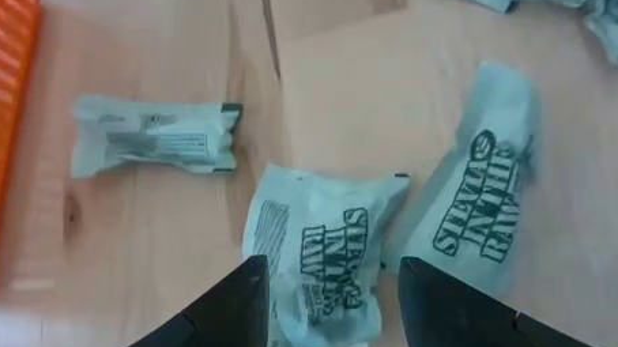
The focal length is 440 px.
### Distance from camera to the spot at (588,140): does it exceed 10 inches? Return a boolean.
false

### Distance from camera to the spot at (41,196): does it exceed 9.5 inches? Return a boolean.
false

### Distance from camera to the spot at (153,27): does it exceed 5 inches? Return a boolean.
true

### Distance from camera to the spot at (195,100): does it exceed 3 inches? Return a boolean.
true

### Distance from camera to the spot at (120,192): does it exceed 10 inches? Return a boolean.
false

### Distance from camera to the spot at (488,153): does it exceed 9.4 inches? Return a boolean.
false

